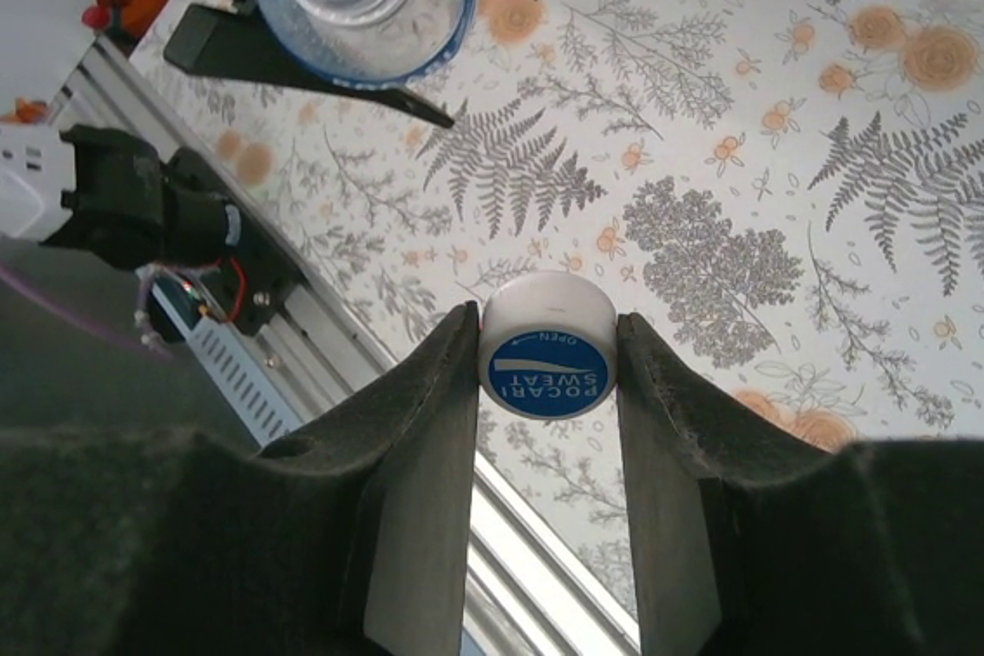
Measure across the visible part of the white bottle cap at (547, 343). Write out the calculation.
Real span ≈ 3.0 cm
Endpoints: (547, 273), (547, 419)
Span in the image = 419 - 273 = 146 px
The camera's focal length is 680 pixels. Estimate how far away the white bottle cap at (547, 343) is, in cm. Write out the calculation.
Depth = focal length · real span / span in the image = 680 · 3.0 / 146 = 14.0 cm
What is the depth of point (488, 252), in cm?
48.9
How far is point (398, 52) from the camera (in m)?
0.185
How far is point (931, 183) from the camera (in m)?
0.389
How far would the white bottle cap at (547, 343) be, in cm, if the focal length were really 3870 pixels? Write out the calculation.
Depth = focal length · real span / span in the image = 3870 · 3.0 / 146 = 79.5 cm
